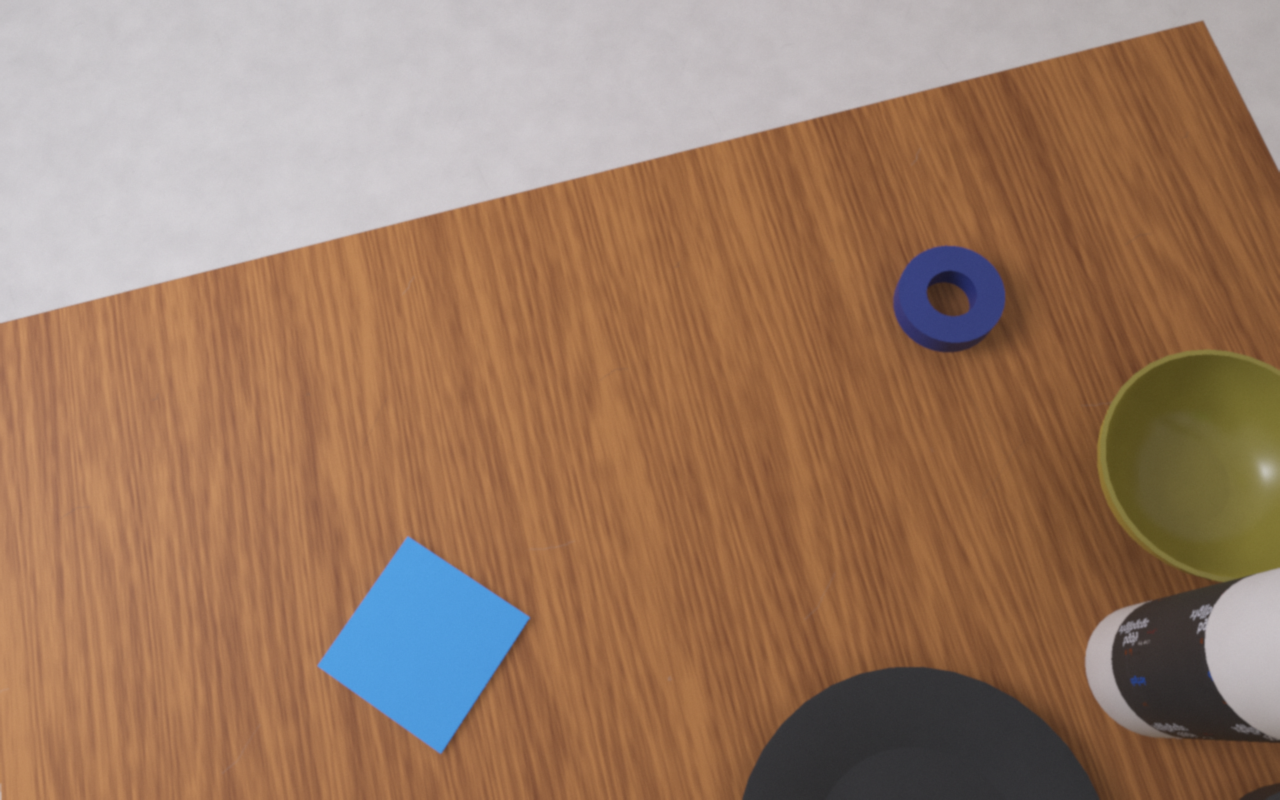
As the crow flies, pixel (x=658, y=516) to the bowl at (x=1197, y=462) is 33.7 centimeters.
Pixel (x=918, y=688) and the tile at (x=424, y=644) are 29.7 centimeters apart.
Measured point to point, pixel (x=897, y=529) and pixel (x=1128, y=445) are 15.3 centimeters apart.
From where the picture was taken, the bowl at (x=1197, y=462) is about 63.7 centimeters away.
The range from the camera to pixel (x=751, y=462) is 65.6 centimeters.
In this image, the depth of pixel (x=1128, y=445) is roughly 63.9 centimeters.
